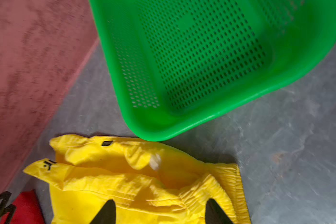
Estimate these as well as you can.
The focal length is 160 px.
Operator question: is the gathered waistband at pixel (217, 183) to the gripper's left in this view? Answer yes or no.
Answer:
No
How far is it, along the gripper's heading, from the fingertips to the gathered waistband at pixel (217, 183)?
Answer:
0.082 metres
